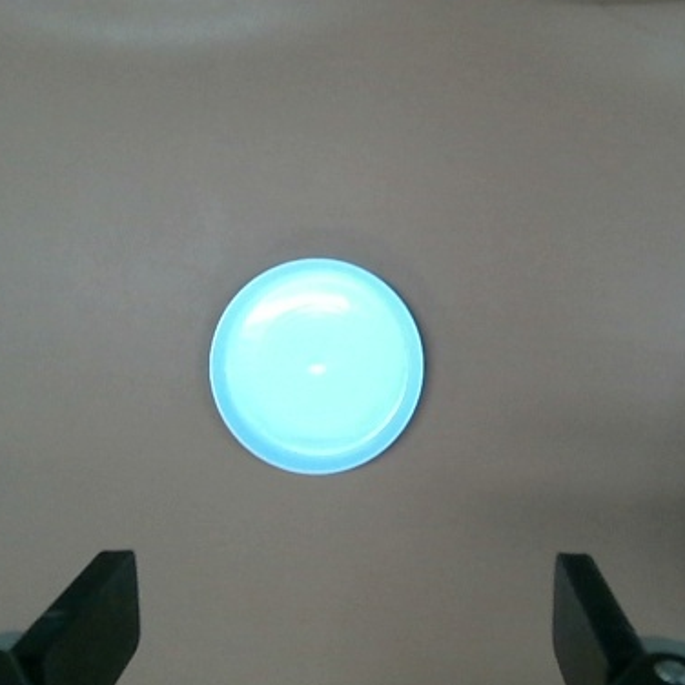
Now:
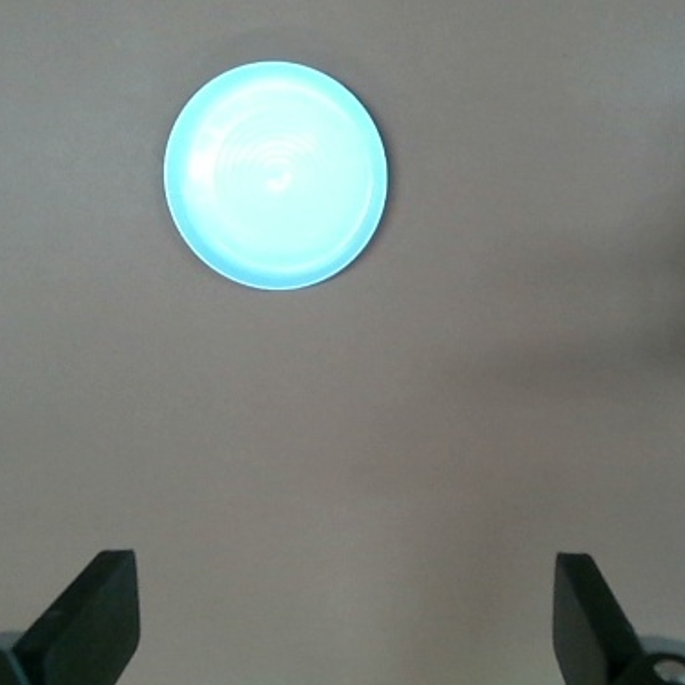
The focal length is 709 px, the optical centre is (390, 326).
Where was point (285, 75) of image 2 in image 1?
[341, 273]
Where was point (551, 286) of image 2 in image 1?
[565, 511]
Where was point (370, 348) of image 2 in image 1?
[378, 543]
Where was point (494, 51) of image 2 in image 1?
[539, 282]
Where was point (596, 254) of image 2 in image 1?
[613, 486]
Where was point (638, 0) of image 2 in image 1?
[676, 258]
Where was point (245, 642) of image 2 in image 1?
out of view
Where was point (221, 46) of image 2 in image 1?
[288, 236]
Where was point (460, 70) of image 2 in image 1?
[504, 293]
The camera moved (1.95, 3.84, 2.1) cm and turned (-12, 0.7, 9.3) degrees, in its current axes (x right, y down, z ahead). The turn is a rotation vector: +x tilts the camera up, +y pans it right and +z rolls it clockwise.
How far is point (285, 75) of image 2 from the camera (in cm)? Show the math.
Match in image 1: (341, 273)
Lens distortion: small
Corrected for the turn = (341, 273) rotated by (12, -0.7, -9.3) degrees = (310, 129)
Disparity in y = 129 - 75 = 54 px
Pixels from centre = 129 - 326 = -197 px
Depth = (focal length * move down - pixels from centre * move ahead) / disparity = (709 * 3.84 - (-197) * 2.1) / 54 = (2722.56 - (-413.7)) / 54 = 3136.26 / 54 = 58.1 cm
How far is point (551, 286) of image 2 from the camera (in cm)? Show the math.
Match in image 1: (565, 511)
Lens distortion: small
Corrected for the turn = (565, 511) rotated by (12, -0.7, -9.3) degrees = (566, 330)
Disparity in y = 330 - 286 = 44 px
Pixels from centre = 330 - 326 = 4 px
Depth = (focal length * move down - pixels from centre * move ahead) / disparity = (709 * 3.84 - 4 * 2.1) / 44 = (2722.56 - 8.4) / 44 = 2714.16 / 44 = 61.7 cm
